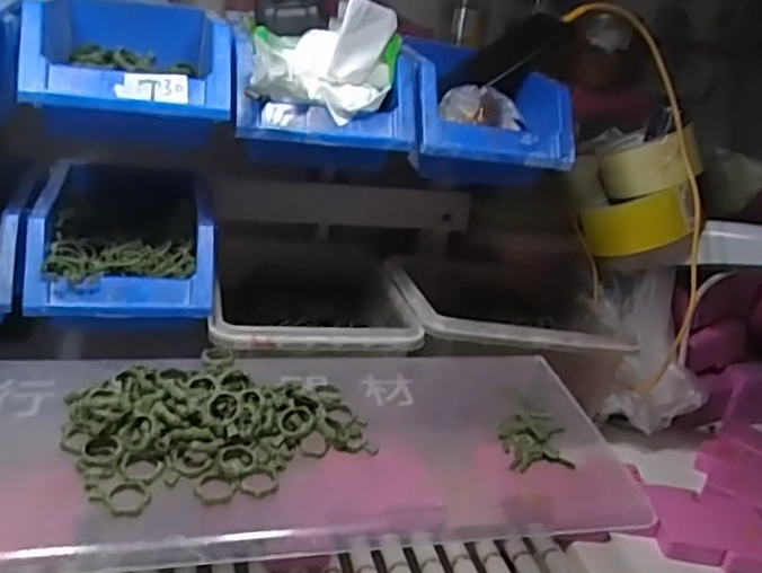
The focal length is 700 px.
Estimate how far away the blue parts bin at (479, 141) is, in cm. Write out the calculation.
Edges: (406, 37), (571, 166)
Actual size ≈ 15.9 cm
Apparent size = √((571 − 406)² + (166 − 37)²) = 209 px
Depth = focal length × actual size ÷ apparent size = 700 × 15.9 ÷ 209 = 53.3 cm
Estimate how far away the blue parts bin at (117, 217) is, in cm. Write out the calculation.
Edges: (25, 241), (213, 241)
Actual size ≈ 14.7 cm
Apparent size = 213 − 25 = 188 px
Depth = focal length × actual size ÷ apparent size = 700 × 14.7 ÷ 188 = 54.7 cm
